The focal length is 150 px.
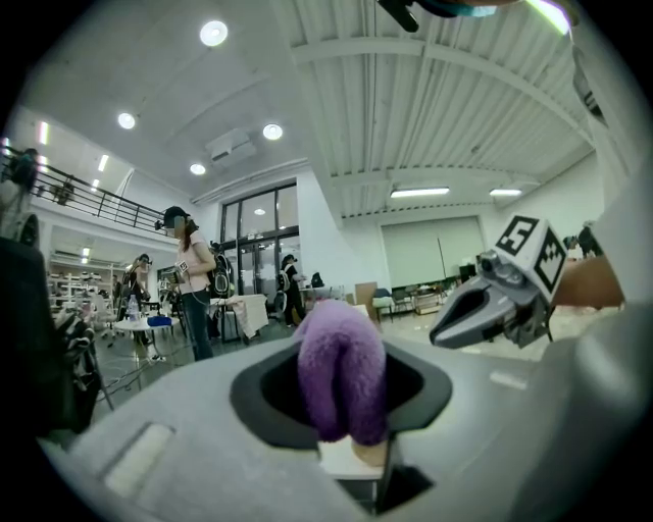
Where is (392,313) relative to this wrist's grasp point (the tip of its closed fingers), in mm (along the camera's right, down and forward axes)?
(1524, 1422, 3697)

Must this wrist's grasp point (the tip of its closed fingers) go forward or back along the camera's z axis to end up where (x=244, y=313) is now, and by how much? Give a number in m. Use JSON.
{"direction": "forward", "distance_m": 1.800}

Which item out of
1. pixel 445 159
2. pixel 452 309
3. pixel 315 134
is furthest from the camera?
pixel 445 159

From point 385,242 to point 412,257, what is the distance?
940 millimetres

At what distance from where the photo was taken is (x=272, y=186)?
4977 mm

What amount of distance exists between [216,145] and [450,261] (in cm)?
800.4

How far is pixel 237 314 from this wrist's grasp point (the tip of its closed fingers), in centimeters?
237.7

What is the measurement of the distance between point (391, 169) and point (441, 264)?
3313mm

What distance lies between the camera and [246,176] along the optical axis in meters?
4.519

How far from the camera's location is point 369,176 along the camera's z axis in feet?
8.194

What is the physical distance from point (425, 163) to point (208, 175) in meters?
6.870

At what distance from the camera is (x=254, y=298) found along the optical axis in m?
2.255

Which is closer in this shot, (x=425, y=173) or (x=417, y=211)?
(x=425, y=173)

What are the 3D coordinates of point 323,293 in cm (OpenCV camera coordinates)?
(-26.6, 89.9, 385.5)

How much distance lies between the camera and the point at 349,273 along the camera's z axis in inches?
168.29

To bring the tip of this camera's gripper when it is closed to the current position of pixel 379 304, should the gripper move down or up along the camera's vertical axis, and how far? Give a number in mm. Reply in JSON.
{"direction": "down", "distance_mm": 1092}

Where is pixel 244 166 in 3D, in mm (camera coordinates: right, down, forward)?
(-3236, -3292, 4590)

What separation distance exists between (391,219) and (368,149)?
8.850 ft

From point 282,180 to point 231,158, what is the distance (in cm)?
197.4

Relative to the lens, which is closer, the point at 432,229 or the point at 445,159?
the point at 445,159

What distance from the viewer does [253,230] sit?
501.7 cm

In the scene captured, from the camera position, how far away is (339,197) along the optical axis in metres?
3.296

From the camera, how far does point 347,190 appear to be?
9.946ft

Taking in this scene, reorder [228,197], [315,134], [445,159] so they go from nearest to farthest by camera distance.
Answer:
[315,134] < [445,159] < [228,197]

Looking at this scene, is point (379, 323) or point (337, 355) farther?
point (379, 323)

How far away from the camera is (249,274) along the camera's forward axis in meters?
4.769

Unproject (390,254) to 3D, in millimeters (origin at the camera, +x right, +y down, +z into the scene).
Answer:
(1623, -106, 4326)
